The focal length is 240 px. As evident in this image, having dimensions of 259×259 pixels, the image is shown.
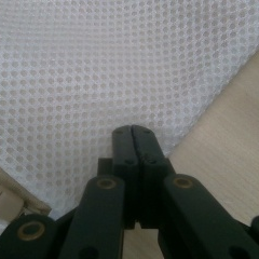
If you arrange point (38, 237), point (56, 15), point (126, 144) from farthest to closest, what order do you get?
point (56, 15) → point (126, 144) → point (38, 237)

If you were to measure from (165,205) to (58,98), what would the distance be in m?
0.058

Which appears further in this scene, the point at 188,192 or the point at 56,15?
the point at 56,15

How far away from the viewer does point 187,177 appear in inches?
2.80

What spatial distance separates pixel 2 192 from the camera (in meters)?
0.087

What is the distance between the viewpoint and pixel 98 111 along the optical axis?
9.5cm

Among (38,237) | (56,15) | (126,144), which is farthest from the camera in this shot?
(56,15)

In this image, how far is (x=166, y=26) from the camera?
0.101 m

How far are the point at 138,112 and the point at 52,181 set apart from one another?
0.146 feet

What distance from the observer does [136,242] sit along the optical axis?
0.108m

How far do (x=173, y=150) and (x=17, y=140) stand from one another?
6.2cm

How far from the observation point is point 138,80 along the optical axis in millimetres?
98

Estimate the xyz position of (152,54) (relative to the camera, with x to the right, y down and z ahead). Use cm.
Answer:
(1.0, -3.2, 10.1)

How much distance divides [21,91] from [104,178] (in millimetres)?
50

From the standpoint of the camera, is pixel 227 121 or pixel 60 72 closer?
pixel 60 72

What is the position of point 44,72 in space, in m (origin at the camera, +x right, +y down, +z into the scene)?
(-0.035, -0.023, 0.093)

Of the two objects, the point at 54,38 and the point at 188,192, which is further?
the point at 54,38

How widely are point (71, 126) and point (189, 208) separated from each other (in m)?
0.055

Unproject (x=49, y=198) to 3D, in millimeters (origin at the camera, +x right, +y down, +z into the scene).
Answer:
(-32, 28, 91)

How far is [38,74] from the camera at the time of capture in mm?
92

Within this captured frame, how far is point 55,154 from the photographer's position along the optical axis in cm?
9.1

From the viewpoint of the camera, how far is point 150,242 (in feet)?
0.354

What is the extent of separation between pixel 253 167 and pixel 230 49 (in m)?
0.058
